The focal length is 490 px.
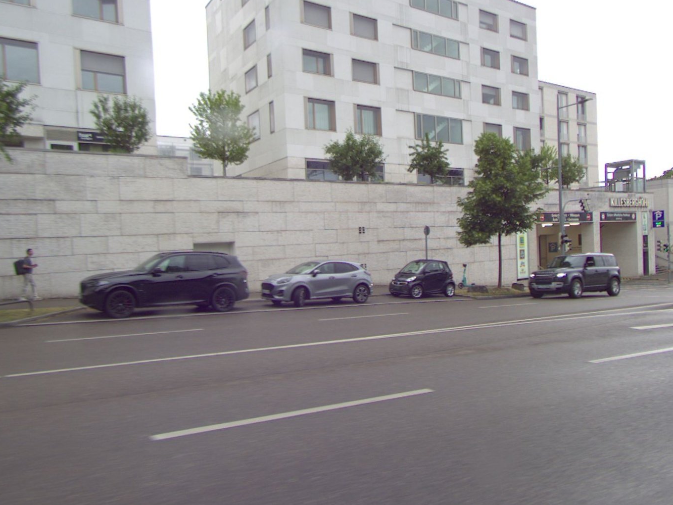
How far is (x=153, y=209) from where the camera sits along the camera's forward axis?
20.5 m

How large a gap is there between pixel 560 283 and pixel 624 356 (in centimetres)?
1425

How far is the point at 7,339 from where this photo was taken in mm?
8985

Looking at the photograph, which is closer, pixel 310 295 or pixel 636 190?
pixel 310 295

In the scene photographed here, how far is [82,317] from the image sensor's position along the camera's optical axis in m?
12.3

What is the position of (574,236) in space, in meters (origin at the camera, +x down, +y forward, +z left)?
(-1.52, 50.17, -23.85)

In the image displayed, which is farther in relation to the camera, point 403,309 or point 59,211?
point 59,211

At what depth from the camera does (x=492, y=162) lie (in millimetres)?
22887

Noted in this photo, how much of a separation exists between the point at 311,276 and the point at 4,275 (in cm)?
1137

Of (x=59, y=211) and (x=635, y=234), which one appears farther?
(x=635, y=234)

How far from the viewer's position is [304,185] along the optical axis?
976 inches

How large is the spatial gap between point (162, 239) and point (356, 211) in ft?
34.6

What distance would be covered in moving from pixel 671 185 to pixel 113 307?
5276 centimetres

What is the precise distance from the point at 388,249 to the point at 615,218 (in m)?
28.2

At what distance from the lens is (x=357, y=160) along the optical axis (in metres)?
27.8

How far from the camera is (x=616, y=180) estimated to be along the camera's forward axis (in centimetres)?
4534

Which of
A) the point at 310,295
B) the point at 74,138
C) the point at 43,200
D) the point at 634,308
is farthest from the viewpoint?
the point at 74,138

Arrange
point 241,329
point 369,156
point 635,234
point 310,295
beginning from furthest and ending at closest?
point 635,234 > point 369,156 > point 310,295 > point 241,329

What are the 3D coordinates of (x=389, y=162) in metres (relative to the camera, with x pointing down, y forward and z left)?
(-6.09, 34.48, -3.65)

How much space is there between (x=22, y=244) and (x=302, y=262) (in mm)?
12244

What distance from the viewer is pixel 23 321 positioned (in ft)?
37.7

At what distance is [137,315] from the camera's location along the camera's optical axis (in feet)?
42.8

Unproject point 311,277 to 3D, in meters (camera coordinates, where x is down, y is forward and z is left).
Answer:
(0.83, 16.56, 0.88)
